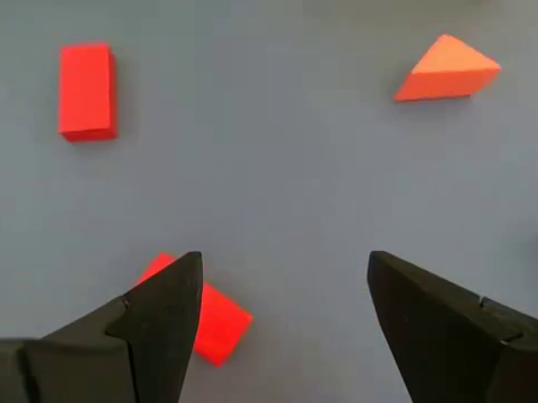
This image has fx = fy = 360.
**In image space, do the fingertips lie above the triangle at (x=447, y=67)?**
No.

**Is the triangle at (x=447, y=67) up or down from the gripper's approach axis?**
Move the gripper up.

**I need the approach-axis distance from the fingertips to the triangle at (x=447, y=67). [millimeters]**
The triangle at (x=447, y=67) is 137 mm ahead.

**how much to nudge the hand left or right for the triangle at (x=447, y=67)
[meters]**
I'd say 0.109 m to the right.

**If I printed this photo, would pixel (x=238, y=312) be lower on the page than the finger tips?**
Yes.

